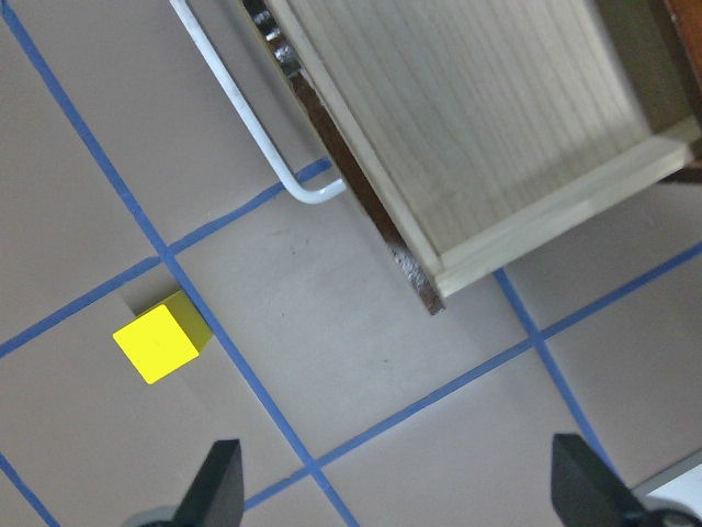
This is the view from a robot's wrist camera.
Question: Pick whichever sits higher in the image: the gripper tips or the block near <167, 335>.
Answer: the block near <167, 335>

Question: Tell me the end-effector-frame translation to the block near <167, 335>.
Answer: 6.1 inches left, 0.8 inches down, 9.0 inches forward

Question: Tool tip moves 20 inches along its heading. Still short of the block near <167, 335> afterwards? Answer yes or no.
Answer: no

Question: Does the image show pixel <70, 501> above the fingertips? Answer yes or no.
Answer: no

